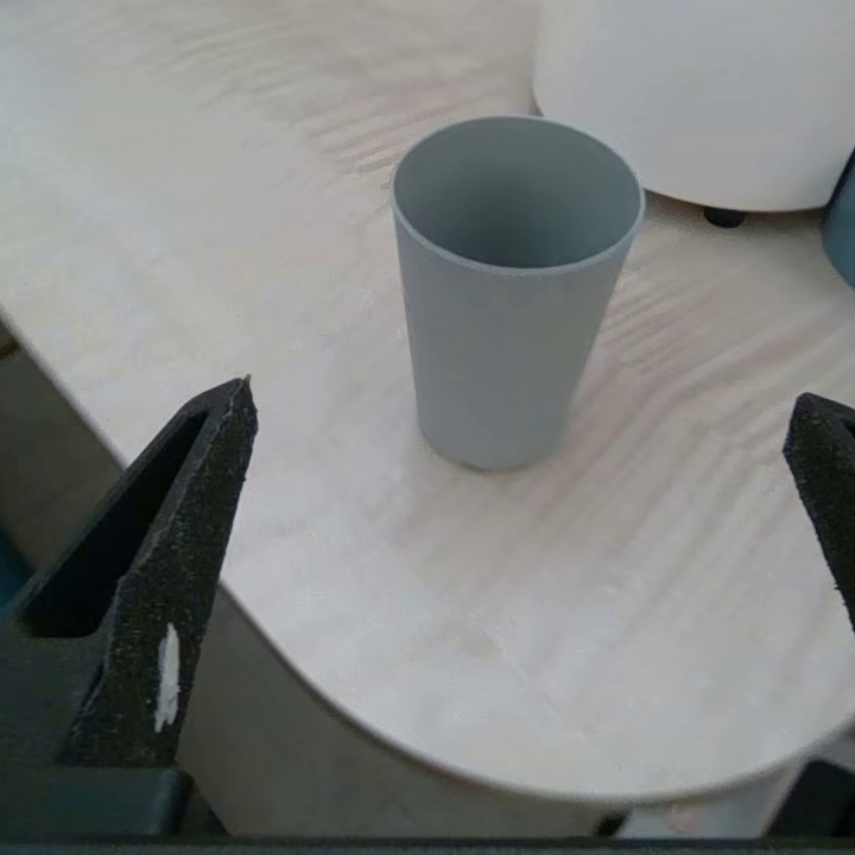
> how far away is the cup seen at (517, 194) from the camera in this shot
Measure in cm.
28.4
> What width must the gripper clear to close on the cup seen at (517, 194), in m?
0.071
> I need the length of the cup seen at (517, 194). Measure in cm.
13.4
